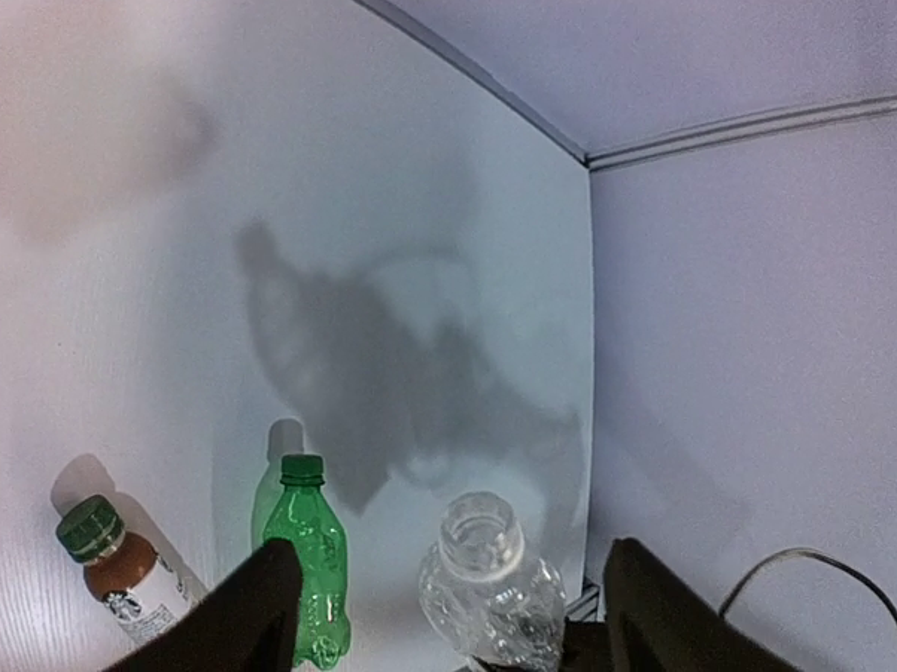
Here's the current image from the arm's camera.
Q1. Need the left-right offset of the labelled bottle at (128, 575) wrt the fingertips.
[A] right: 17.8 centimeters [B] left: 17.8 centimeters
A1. B

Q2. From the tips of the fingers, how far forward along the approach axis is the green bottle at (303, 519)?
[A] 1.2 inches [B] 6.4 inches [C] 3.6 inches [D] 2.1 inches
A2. B

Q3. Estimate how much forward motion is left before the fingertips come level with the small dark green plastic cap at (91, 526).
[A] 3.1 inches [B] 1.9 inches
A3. A

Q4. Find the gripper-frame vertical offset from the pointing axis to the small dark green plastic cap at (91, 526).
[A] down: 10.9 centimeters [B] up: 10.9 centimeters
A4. A

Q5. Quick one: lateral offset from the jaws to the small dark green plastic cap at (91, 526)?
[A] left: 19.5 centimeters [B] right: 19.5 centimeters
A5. A

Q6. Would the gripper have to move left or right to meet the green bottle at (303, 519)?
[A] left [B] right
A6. A

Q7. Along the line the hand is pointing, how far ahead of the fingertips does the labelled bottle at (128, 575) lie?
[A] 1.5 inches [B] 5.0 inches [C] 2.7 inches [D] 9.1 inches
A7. C

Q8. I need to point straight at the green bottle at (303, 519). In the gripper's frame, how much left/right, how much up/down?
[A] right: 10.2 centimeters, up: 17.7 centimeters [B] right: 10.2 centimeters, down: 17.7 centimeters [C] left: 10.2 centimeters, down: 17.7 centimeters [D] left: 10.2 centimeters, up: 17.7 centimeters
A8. C

